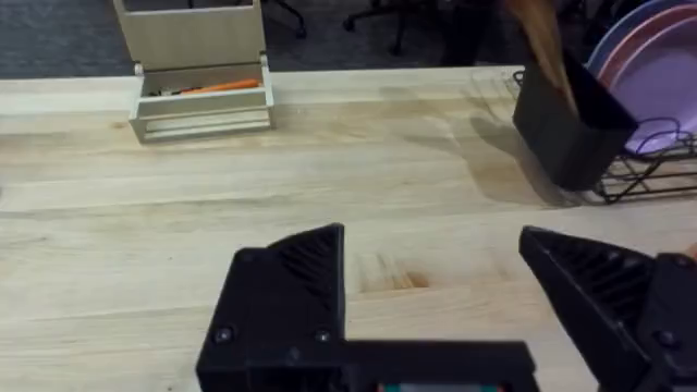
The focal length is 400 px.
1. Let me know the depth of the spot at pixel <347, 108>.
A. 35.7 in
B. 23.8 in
B.
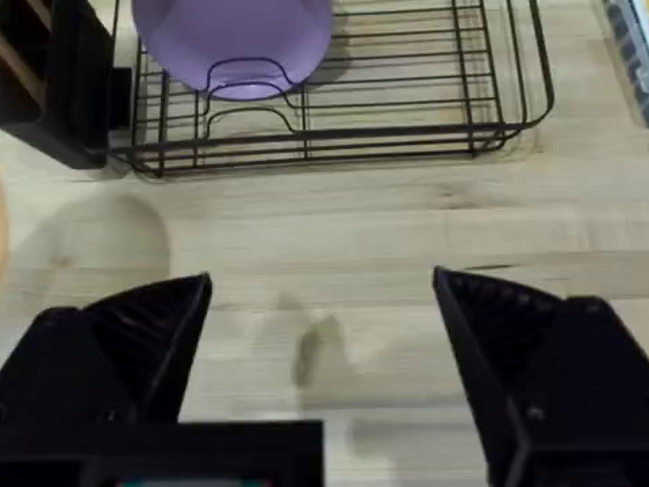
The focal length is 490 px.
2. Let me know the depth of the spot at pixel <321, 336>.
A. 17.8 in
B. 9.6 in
A.
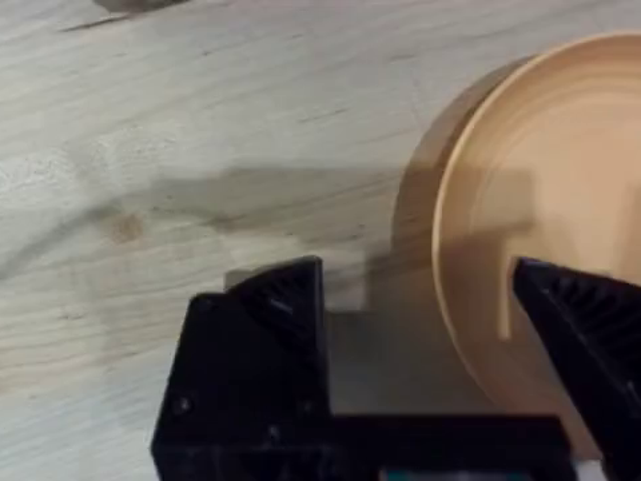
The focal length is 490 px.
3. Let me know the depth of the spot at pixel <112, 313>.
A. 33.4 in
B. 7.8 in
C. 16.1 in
B.
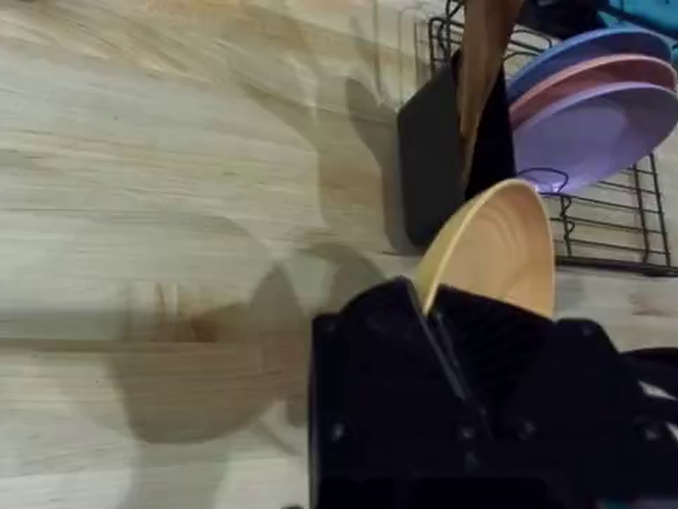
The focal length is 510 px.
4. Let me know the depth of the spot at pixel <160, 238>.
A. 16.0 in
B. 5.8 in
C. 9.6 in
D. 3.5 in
A.
